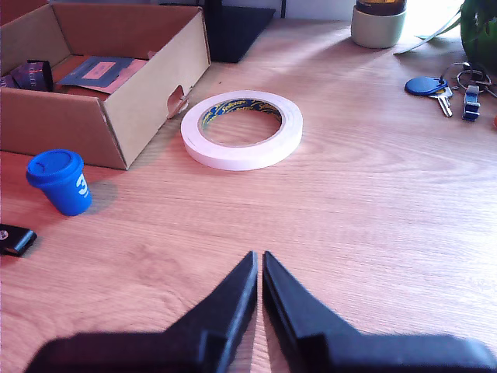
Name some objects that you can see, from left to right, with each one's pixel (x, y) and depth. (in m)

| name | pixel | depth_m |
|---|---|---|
| black plastic part | [15, 241] | 0.237 |
| blue plastic cup | [58, 174] | 0.237 |
| dark blue card | [96, 71] | 0.428 |
| cardboard box | [112, 130] | 0.273 |
| black plastic part | [231, 31] | 0.490 |
| white tape roll | [273, 150] | 0.294 |
| bunch of keys | [439, 89] | 0.363 |

